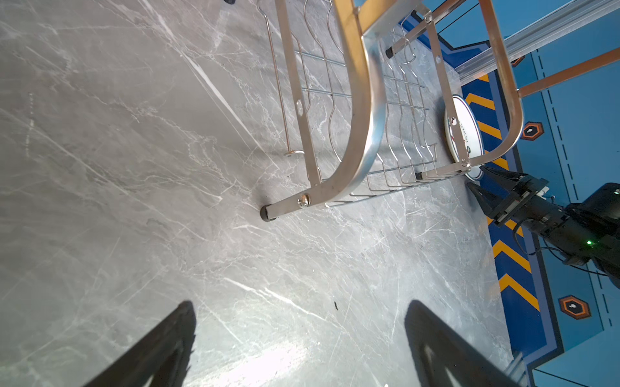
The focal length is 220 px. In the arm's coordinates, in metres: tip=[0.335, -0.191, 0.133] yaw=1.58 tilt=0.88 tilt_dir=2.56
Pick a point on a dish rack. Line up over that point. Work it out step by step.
Dish rack: at (356, 82)
Spot straight below the gripper: (223, 280)
Offset right in the picture ≈ 0.014 m
Offset up in the picture ≈ 0.098 m
Picture right, in the arm's axes = (cos(yaw), sin(yaw)) = (cos(1.58), sin(1.58)) = (-0.009, 1.000)
Picture up, in the arm's axes = (-sin(yaw), cos(yaw)) = (-1.000, -0.009)
Move = offset right × picture right + offset up × picture up = 0.014 × (-0.009, 1.000) + 0.098 × (-1.000, -0.009) = (-0.098, 0.013) m
Goal = tip + move = (0.335, -0.191) + (-0.098, 0.013) = (0.237, -0.178) m
Length of the move = √((-0.098)² + 0.013²) = 0.099 m
Lined up before moving (within 0.02 m)? 0.099 ≥ 0.02, so no
